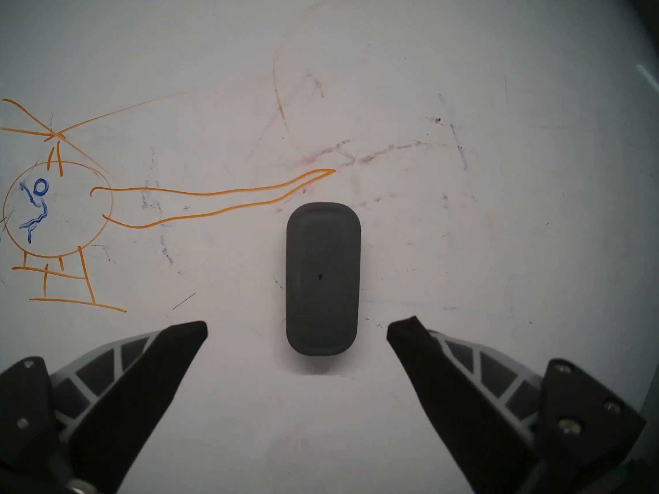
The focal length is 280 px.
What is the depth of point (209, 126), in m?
0.23
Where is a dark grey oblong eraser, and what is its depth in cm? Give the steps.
Location: (324, 231)
Endpoints: (320, 356), (324, 202)
Size in the image = √((324 − 320)² + (356 − 202)²) = 154 px
Real size ≈ 12.6 cm
Distance from the camera = focal length × real size / size in the image = 280 × 12.6 / 154 = 22.9 cm
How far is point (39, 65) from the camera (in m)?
0.21
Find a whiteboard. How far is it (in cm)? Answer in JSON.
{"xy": [484, 116], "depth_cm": 23.5}
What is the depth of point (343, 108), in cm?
23.1
